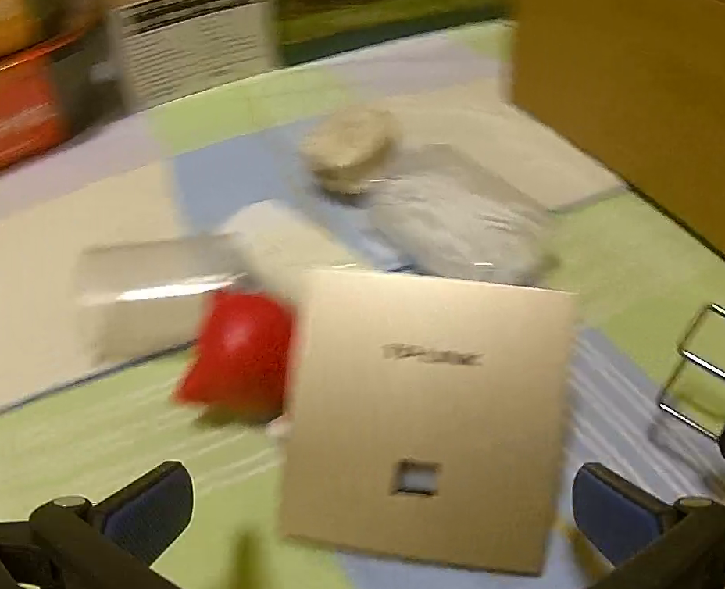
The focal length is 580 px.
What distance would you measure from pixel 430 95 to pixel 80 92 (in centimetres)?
27.1

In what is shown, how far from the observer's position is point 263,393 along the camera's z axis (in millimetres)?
202

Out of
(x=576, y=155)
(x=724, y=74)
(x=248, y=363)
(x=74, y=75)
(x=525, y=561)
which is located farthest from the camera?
(x=74, y=75)

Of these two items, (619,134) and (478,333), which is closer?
(478,333)

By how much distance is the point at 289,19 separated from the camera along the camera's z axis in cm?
45.2

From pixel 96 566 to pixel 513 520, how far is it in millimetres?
131

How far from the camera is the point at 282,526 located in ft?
0.57

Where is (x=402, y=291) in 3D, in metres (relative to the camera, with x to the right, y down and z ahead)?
(0.012, -0.001, 0.179)

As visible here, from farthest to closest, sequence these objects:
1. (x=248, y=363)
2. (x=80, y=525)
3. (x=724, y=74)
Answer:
(x=724, y=74) > (x=248, y=363) > (x=80, y=525)

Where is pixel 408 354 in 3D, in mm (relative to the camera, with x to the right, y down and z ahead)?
(14, 18, 175)

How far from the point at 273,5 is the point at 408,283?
1.203ft

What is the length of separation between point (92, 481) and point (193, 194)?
0.19 metres

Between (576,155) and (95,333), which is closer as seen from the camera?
(95,333)

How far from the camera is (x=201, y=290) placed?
23.6cm

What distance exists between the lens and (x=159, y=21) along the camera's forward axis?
0.40m

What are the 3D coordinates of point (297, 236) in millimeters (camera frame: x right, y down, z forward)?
(-31, -28, 275)

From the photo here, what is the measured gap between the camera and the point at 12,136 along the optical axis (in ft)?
1.21

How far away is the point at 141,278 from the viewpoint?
0.24 meters

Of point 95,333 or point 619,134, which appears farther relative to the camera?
point 619,134

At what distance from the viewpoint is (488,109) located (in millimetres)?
404

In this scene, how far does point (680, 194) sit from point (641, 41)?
89 millimetres

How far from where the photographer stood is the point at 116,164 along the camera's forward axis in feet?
1.23

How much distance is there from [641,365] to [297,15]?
1.284 feet
